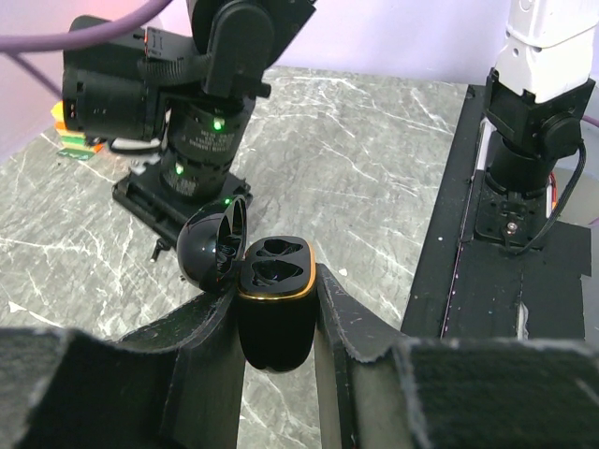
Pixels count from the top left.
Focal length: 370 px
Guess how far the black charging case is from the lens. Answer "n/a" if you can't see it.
4.1in from the camera.
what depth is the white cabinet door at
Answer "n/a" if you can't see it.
n/a
